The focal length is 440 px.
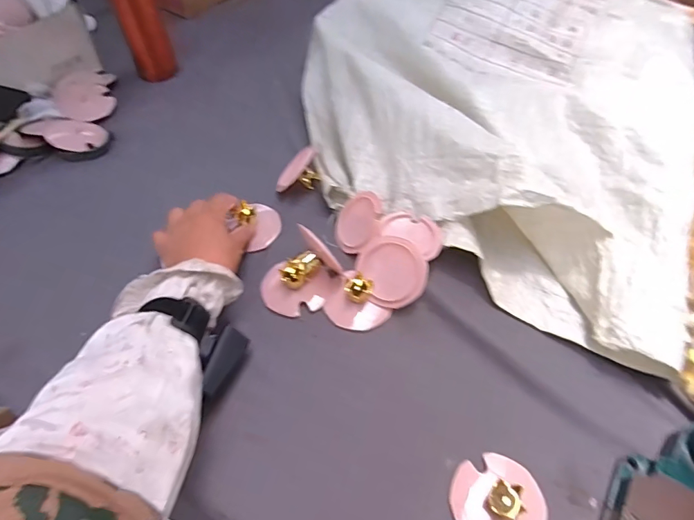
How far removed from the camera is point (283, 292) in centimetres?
48.4

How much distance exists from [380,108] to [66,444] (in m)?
0.486

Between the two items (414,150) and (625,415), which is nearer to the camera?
(625,415)

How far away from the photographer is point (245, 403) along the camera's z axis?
0.423m

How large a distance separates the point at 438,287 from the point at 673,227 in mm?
262

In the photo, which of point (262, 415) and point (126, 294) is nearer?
point (126, 294)

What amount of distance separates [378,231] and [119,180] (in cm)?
37.8

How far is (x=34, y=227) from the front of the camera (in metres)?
0.581

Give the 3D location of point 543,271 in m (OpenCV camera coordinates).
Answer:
(0.226, 0.013, 0.507)

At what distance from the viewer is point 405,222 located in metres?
0.517

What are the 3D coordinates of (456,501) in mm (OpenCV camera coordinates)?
(91, 201, 367)

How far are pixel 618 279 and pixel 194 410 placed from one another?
0.435 m

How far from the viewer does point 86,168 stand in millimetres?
611

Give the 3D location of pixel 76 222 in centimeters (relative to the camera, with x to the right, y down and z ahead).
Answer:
(-36.9, -5.1, 60.1)

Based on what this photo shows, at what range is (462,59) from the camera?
2.175 feet

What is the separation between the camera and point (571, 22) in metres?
0.695

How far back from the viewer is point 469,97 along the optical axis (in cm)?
60.1

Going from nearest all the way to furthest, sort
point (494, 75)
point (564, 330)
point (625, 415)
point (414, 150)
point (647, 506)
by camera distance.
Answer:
1. point (647, 506)
2. point (625, 415)
3. point (564, 330)
4. point (414, 150)
5. point (494, 75)

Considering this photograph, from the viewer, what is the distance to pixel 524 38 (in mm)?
687

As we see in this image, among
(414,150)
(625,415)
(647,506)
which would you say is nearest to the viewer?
(647,506)

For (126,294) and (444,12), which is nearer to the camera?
(126,294)

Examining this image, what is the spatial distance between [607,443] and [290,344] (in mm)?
309

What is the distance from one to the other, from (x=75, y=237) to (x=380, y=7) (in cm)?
57.6
